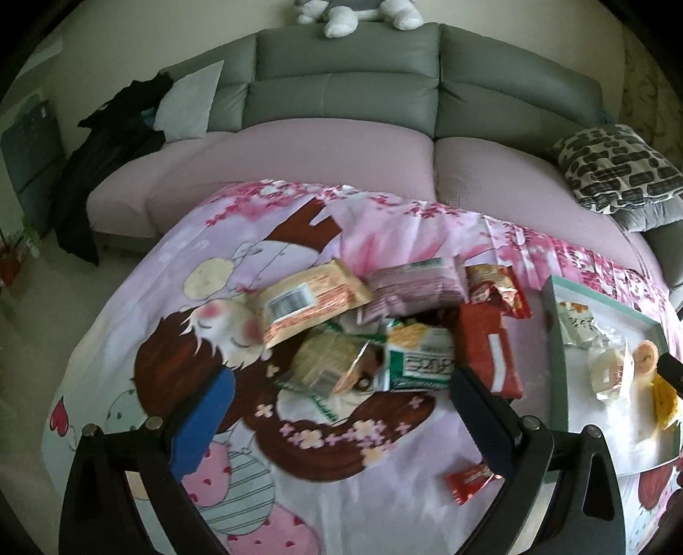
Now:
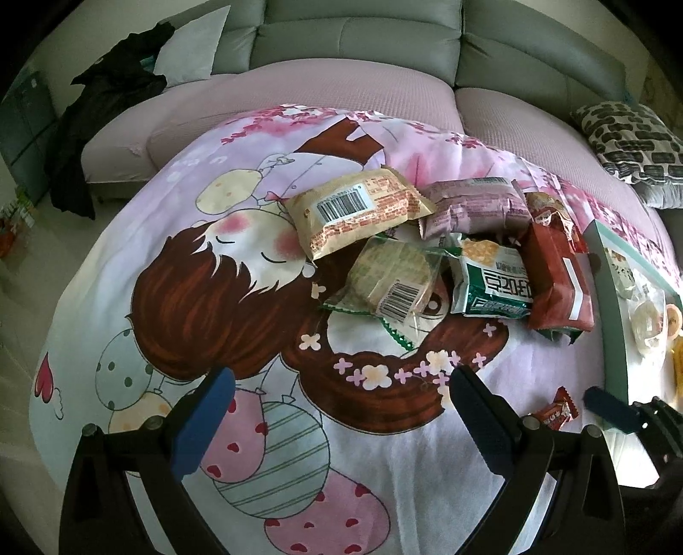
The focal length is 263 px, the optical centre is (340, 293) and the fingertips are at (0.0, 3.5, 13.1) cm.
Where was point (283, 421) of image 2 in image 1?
[242, 466]
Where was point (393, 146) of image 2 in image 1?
[350, 229]
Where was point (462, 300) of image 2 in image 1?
[382, 381]
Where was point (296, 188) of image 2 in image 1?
[260, 280]
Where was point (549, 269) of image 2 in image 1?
[468, 351]
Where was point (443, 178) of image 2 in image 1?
[390, 261]
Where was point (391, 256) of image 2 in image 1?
[325, 346]
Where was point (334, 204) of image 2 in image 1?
[281, 304]
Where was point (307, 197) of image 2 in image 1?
[262, 296]
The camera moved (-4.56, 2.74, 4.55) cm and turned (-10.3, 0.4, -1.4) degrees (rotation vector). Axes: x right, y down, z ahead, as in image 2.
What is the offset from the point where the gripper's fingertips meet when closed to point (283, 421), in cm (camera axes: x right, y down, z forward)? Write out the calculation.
Match in image 1: (242, 466)
Lens distortion: too large to triangulate
Depth by eye ≈ 13.1 cm
Right of the camera ≈ -3.2 cm
Down from the camera ≈ 7.0 cm
From the fingertips = (right, down, depth) − fingertips = (-3.2, 7.0, 13.1) − (0.0, 3.5, 13.1) = (-3.2, 3.5, 0.0) cm
Between the fingers? no
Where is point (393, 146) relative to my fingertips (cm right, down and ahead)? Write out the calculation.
Match in image 1: (350, 229)
Lens distortion: too large to triangulate
Depth by eye ≈ 25.6 cm
Right of the camera ≈ 6.0 cm
Down from the camera ≈ -16.4 cm
From the fingertips = (right, down, depth) − fingertips = (6.0, -16.4, 25.6) − (0.0, 3.5, 13.1) = (6.0, -19.9, 12.5) cm
Between the fingers? no
